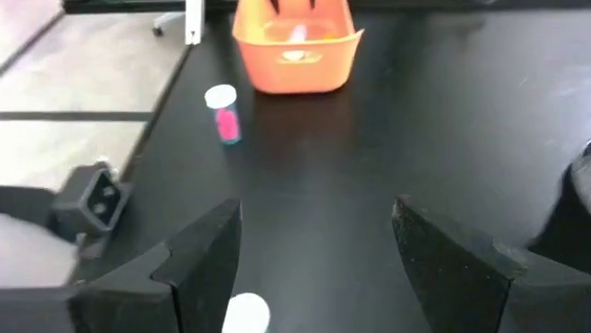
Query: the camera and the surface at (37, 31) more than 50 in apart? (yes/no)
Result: Yes
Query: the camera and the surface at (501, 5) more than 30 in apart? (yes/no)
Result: No
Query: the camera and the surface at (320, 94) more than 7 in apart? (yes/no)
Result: Yes
